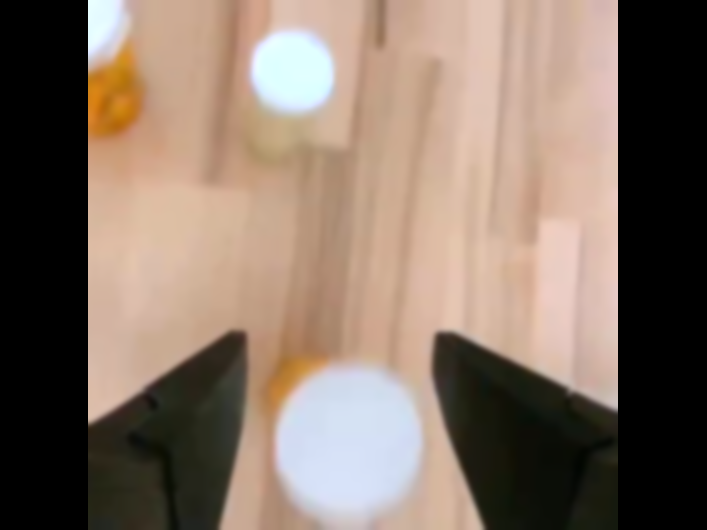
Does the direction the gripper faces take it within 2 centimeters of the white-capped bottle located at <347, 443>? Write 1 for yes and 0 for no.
0

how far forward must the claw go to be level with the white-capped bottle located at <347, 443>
1.8 centimeters

